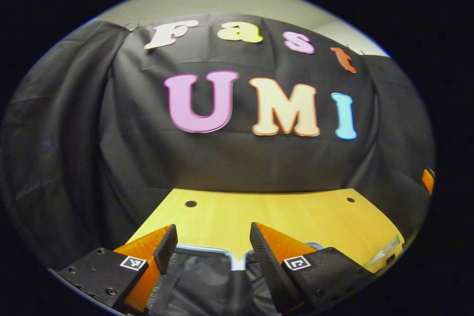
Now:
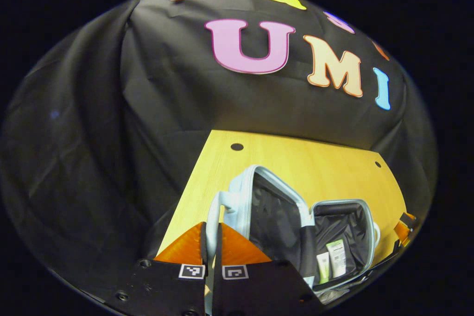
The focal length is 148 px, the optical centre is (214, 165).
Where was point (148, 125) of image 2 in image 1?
[118, 177]
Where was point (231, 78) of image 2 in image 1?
[184, 138]
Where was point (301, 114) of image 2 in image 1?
[254, 167]
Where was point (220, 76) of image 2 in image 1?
[175, 137]
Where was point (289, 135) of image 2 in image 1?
[245, 190]
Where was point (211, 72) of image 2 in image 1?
[168, 133]
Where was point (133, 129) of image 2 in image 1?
[106, 179]
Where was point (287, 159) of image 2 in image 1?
[238, 215]
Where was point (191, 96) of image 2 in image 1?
[152, 155]
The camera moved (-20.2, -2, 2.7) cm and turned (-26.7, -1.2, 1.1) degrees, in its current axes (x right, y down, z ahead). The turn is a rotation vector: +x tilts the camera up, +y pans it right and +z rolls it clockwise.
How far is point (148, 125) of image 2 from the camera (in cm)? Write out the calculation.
In image 1: (118, 177)
Lens distortion: too large to triangulate
Estimated depth ≈ 65.9 cm
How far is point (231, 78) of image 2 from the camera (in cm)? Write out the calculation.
In image 1: (184, 138)
Lens distortion: too large to triangulate
Estimated depth ≈ 49.6 cm
